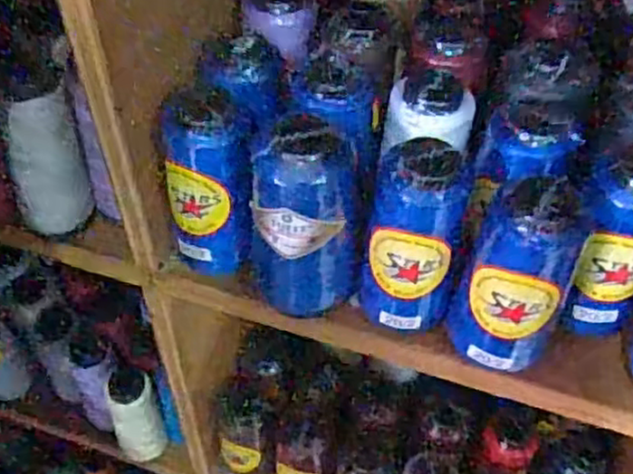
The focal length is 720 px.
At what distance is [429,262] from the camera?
0.35m

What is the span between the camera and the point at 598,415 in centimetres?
39.5

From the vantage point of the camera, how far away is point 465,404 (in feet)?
1.98

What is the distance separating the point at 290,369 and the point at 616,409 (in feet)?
0.96

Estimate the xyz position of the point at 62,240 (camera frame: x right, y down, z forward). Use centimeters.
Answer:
(-15.5, 0.2, 43.8)

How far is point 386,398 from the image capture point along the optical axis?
61.5 centimetres

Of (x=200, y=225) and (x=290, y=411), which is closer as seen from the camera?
(x=200, y=225)

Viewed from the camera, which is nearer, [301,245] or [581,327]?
[301,245]

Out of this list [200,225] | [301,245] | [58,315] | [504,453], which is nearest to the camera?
[301,245]

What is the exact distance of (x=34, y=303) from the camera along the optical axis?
2.145 feet

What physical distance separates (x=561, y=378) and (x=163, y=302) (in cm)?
24.3

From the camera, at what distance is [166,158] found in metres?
0.37

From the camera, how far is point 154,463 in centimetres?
67.7

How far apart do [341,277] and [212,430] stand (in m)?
0.29

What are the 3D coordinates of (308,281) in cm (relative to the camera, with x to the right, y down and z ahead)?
(-0.5, 2.5, 40.5)

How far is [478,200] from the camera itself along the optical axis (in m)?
0.36

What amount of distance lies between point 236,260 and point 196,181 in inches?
2.52

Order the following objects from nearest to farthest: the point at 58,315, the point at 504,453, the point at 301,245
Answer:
the point at 301,245 < the point at 504,453 < the point at 58,315

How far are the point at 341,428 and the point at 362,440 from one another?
0.066 feet

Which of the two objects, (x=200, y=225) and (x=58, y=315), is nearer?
(x=200, y=225)

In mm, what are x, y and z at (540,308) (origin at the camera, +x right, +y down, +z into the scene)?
(105, 34, 340)

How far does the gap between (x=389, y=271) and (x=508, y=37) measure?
15.6cm

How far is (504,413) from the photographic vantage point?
1.957 feet
